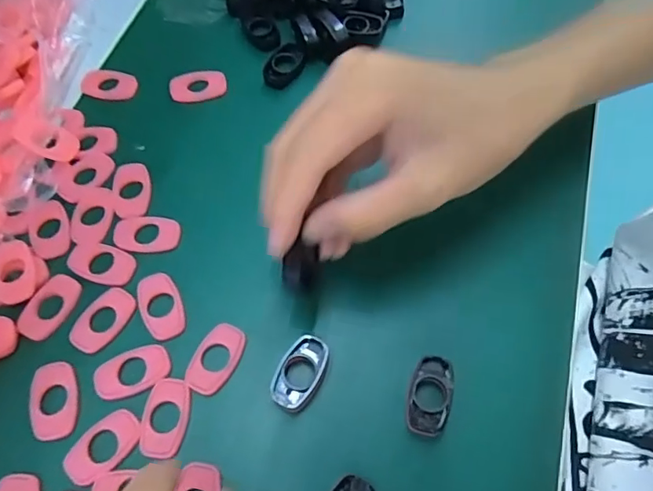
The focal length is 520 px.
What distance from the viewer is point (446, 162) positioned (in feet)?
0.65

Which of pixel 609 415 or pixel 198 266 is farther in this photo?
pixel 609 415

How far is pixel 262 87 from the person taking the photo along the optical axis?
31.2 cm

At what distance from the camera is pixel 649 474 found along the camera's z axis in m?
0.30

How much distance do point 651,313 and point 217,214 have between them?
0.903ft

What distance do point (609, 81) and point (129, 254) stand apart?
0.25m

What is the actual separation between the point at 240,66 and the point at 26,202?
0.14 metres

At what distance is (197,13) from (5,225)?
181 mm

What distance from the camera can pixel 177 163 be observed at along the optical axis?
0.28m

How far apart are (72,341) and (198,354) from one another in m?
0.06

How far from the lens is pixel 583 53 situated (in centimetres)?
23.7

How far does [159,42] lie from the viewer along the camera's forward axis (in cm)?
33.1

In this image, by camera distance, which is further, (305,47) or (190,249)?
(305,47)

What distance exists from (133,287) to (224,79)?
5.43 inches

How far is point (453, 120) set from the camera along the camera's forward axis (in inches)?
7.54

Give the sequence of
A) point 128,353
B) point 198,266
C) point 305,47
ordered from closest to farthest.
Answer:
point 128,353
point 198,266
point 305,47

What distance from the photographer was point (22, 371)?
0.23 metres

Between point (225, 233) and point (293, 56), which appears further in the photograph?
point (293, 56)

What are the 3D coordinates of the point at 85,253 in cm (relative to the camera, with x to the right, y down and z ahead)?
(-12.0, 0.4, 25.8)

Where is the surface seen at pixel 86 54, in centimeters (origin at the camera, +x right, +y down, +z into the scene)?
(-14.8, -11.8, 32.2)

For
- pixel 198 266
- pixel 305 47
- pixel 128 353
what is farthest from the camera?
pixel 305 47

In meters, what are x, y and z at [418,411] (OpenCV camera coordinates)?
(0.039, 0.070, 0.220)

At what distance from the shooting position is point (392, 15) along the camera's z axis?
0.34m
